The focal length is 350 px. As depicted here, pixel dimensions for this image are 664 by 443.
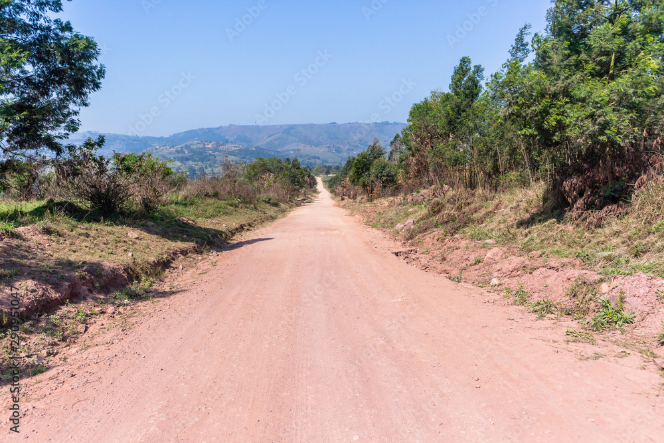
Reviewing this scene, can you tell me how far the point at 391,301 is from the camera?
19.2 feet

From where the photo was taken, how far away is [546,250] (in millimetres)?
6816

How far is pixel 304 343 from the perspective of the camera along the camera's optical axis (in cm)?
438

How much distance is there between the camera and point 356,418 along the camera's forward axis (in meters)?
2.96

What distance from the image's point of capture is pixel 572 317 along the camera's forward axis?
15.3ft

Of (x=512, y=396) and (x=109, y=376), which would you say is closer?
(x=512, y=396)

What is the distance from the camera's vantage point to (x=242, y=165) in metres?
37.9

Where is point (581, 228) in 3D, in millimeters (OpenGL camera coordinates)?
(5036, -134, -6992)

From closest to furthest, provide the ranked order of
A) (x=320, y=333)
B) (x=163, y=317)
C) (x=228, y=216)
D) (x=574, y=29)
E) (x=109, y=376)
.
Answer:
(x=109, y=376)
(x=320, y=333)
(x=163, y=317)
(x=574, y=29)
(x=228, y=216)

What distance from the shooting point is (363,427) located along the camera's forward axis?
285cm

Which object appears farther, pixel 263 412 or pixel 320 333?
pixel 320 333

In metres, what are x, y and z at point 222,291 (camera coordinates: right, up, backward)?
(-2.14, -1.36, -6.73)

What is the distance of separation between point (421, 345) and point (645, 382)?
2.04 metres

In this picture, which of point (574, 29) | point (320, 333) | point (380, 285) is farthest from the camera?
point (574, 29)

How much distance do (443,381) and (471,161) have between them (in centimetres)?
1431

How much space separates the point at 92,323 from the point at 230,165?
26.7m

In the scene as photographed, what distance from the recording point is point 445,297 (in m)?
5.98

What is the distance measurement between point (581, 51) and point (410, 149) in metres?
16.0

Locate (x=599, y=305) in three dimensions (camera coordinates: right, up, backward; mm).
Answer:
(3507, -1107, -4543)

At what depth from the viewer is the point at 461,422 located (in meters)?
2.83

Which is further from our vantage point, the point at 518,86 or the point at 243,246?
the point at 243,246

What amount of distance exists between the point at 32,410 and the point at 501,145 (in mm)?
15260

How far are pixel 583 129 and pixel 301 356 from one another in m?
6.40
